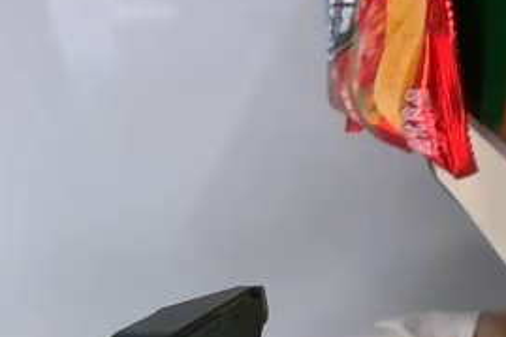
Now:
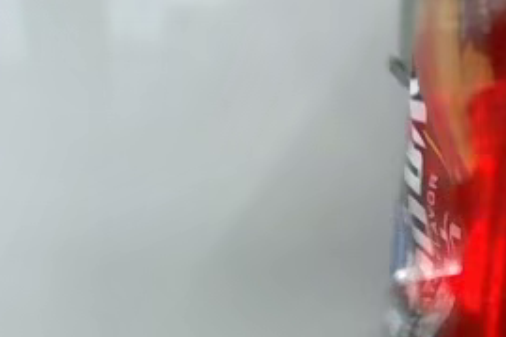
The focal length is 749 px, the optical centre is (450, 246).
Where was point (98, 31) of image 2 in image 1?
[46, 57]
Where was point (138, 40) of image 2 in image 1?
[86, 61]
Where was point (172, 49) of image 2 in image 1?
[122, 65]
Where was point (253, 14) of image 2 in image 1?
[196, 18]
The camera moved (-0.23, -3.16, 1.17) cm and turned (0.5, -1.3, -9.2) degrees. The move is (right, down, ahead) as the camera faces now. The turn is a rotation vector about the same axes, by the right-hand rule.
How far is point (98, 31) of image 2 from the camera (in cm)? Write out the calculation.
In image 1: (46, 57)
Lens distortion: too large to triangulate
Estimated depth ≈ 84.6 cm
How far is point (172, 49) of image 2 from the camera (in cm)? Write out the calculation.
In image 1: (122, 65)
Lens distortion: small
Corrected for the turn = (122, 65) rotated by (-0.5, 1.3, 9.2) degrees = (175, 25)
Parallax in y = 25 − 49 = -24 px
Pixels from centre = 25 − 246 = -221 px
Depth = (focal length × move down − pixels from centre × move ahead) ÷ parallax = (749 × (-3.16) − (-221) × 1.17) ÷ (-24) = (-2366.84 − (-258.57)) ÷ (-24) = -2108.27 ÷ (-24) = 87.8 cm
